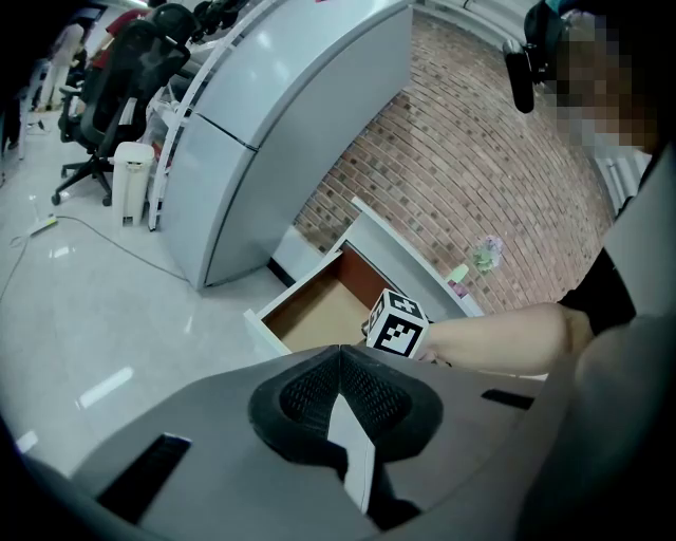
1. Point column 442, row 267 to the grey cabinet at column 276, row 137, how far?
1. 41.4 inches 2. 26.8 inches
1
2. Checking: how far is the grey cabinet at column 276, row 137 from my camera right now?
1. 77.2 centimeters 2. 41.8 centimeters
2
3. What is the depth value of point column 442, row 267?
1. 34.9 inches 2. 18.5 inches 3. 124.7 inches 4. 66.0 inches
1
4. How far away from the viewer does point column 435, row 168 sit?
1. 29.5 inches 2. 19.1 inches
1
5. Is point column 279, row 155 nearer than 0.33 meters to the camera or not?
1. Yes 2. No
2
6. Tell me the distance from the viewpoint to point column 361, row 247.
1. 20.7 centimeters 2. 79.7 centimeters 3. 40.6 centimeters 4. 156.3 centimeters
3
